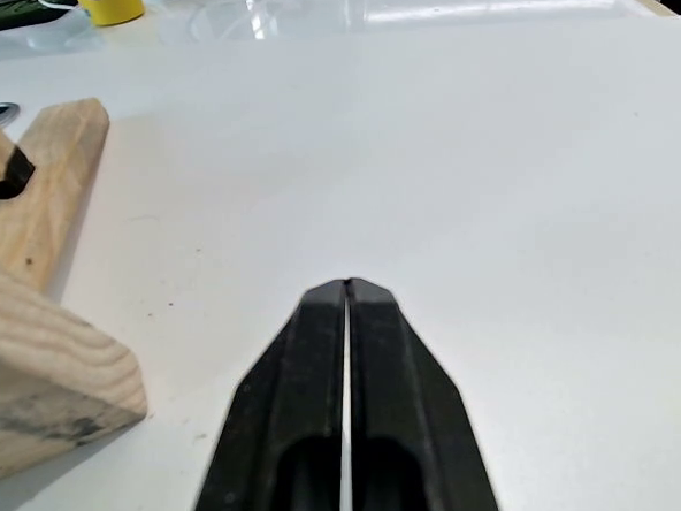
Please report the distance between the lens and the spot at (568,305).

14 cm.

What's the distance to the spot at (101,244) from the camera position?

18 cm.

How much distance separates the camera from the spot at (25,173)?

18 cm.

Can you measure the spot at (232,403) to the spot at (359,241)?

12 cm.

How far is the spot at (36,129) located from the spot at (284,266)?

20 cm.

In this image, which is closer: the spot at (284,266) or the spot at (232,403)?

The spot at (232,403).

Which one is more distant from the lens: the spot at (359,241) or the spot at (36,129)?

The spot at (36,129).

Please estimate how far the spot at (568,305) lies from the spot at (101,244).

22 cm.

